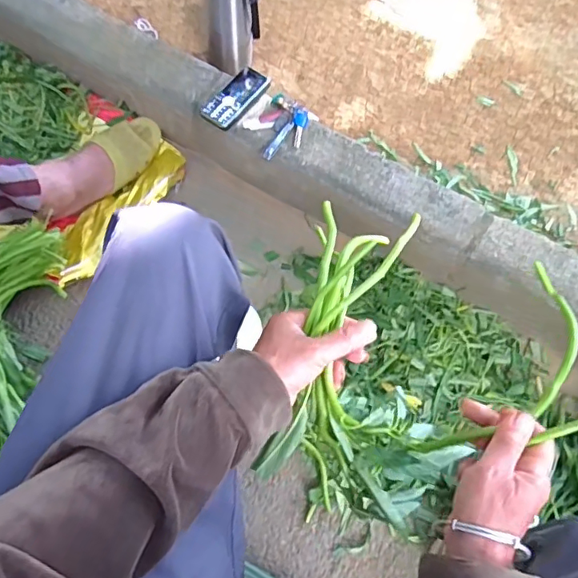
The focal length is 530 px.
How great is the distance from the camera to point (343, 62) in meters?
1.052

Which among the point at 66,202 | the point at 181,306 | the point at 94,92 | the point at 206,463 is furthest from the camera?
the point at 94,92

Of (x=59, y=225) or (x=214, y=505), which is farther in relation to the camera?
(x=59, y=225)

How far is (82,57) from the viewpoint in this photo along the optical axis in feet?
3.303

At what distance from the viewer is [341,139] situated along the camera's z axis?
0.884 m

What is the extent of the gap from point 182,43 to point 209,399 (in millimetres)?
900

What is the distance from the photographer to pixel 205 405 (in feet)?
1.226

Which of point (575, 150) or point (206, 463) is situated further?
point (575, 150)

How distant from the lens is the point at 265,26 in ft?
3.520

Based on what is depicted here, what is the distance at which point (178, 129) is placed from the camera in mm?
982

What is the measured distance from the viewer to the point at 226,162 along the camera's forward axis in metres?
0.946

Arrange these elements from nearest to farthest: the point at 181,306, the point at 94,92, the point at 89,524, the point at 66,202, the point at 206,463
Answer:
the point at 89,524
the point at 206,463
the point at 181,306
the point at 66,202
the point at 94,92

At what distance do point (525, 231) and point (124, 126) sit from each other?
71.7cm

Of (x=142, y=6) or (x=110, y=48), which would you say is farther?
(x=142, y=6)

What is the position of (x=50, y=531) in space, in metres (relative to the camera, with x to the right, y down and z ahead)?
(-0.141, 0.144, 0.315)

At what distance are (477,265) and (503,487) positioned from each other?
52.1 cm

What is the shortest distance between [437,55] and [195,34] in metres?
0.485

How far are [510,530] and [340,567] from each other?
0.475 meters

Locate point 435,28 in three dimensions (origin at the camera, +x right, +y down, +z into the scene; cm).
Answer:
(30.1, -53.4, 108.9)

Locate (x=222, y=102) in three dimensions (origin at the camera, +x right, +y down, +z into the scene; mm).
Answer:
(-110, -306, 873)

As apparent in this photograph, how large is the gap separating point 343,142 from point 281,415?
1.970ft

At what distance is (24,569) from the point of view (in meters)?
0.294

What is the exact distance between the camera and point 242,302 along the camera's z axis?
18.87 inches
